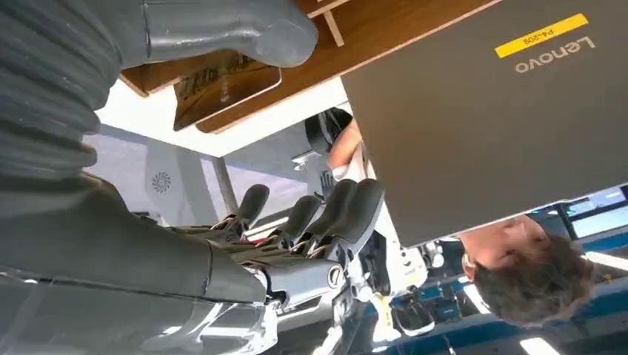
1. how far away is the surface at (x=524, y=14) from the surface at (x=498, y=231)
(in centimetres) Answer in a sentence.
The segment joining the surface at (x=498, y=231) and the surface at (x=524, y=14) has a length of 42.1 centimeters.
2. distance from the surface at (x=542, y=302) to the surface at (x=512, y=273) (centimetres)? Answer in a sentence.
In the real scene, the surface at (x=542, y=302) and the surface at (x=512, y=273) are separated by 5.9 centimeters, point to point.
3. Can you measure the surface at (x=386, y=285) to the surface at (x=492, y=245) (centimetres)? Answer in a sentence.
The estimated distance from the surface at (x=492, y=245) to the surface at (x=386, y=285) is 138.1 centimeters.
4. Which of the surface at (x=542, y=302) and the surface at (x=390, y=248) is at the front, depth-wise? Answer in a sentence.
Between the surface at (x=390, y=248) and the surface at (x=542, y=302), the nearer to the camera turns out to be the surface at (x=542, y=302).
5. Does the surface at (x=524, y=14) or the surface at (x=492, y=245) sit farther from the camera? Answer in a sentence.
Comparing how far the surface at (x=524, y=14) and the surface at (x=492, y=245) are from the camera, the farther is the surface at (x=492, y=245).
6. Which is farther away in this picture, the surface at (x=386, y=285) or the surface at (x=498, y=231)? Answer in a sentence.
Between the surface at (x=386, y=285) and the surface at (x=498, y=231), the greater distance from the camera belongs to the surface at (x=386, y=285).
